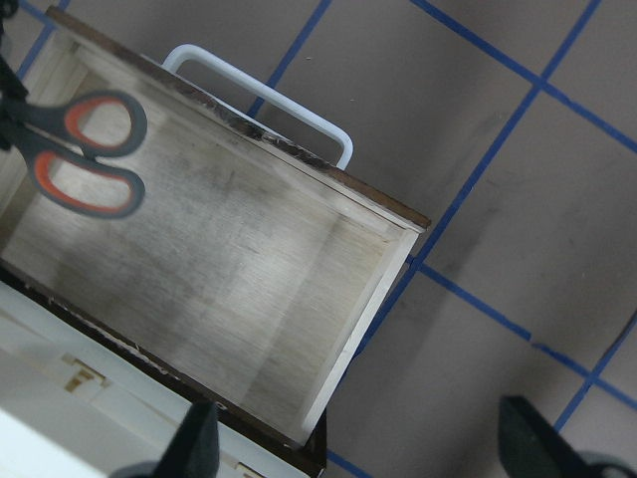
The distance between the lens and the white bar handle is 0.369m.
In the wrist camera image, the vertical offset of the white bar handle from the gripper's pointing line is 0.181m up.
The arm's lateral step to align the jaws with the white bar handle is 0.123m to the left.
